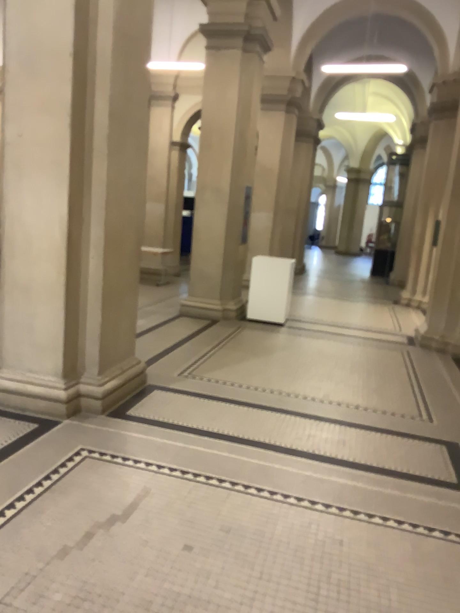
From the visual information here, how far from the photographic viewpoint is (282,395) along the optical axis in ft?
15.0

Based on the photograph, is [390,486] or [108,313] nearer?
[390,486]

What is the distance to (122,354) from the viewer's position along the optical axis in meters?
4.31

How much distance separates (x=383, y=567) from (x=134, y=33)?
3694 mm

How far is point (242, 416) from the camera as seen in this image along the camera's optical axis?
4.05m

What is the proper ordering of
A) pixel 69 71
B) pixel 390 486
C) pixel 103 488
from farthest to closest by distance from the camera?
pixel 69 71 → pixel 390 486 → pixel 103 488

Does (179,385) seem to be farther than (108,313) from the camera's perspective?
Yes

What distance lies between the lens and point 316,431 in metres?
3.89

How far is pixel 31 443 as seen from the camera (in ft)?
10.8

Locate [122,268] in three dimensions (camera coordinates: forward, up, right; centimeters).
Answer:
(418, 26, -89)

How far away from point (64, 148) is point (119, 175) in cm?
51

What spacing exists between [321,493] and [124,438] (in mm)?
1371

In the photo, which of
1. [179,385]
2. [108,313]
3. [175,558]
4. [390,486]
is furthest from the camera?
[179,385]

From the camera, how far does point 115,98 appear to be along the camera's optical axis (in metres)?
3.70

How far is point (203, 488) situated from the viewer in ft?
9.65

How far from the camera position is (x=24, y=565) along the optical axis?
2201mm

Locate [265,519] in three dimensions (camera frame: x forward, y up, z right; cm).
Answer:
(270, -118, 20)

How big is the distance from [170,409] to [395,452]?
1.74 m

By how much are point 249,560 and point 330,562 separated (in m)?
0.39

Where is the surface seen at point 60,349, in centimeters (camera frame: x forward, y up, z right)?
(373, -37, -126)

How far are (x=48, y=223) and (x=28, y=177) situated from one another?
357 millimetres

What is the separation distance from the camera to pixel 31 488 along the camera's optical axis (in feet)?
9.07

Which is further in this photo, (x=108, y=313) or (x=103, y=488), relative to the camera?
(x=108, y=313)
